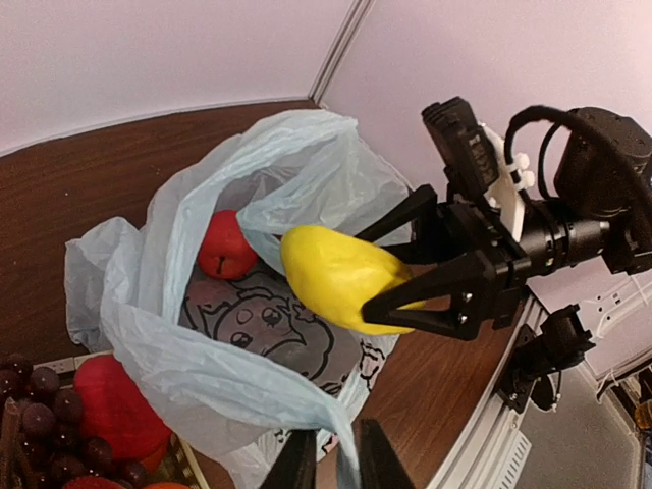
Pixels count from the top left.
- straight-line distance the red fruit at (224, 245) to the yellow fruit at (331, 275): 199 mm.
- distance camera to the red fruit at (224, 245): 356 mm.
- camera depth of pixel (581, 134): 159 mm.
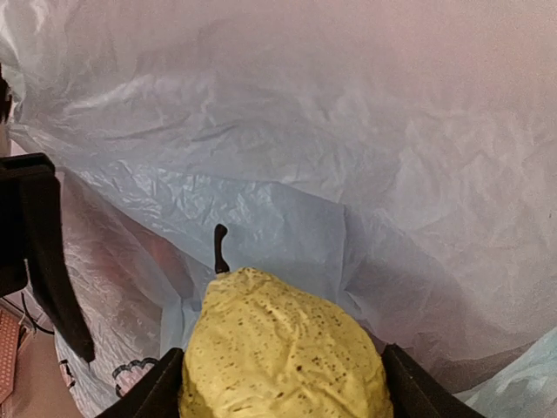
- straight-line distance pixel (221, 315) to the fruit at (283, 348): 22 mm.
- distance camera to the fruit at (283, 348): 69 mm.
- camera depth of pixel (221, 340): 74 mm.
